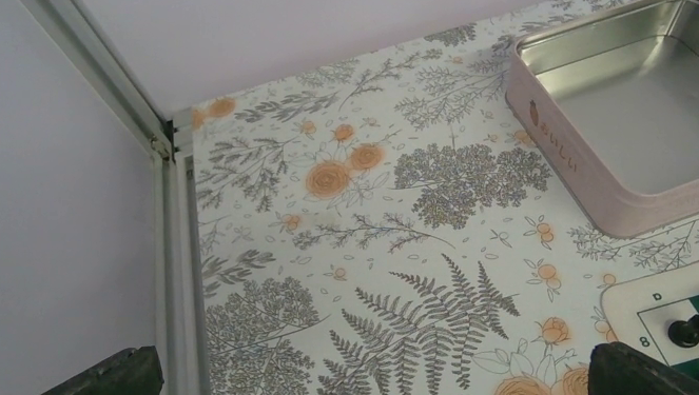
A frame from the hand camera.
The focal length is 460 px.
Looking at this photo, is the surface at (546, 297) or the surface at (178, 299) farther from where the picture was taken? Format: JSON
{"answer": "surface at (178, 299)"}
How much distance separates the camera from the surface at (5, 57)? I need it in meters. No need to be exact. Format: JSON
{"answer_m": 0.33}
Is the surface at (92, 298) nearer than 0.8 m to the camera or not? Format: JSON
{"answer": true}
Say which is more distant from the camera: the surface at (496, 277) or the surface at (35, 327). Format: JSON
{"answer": "surface at (496, 277)"}
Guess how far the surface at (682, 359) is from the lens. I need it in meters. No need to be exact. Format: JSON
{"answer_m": 0.28}
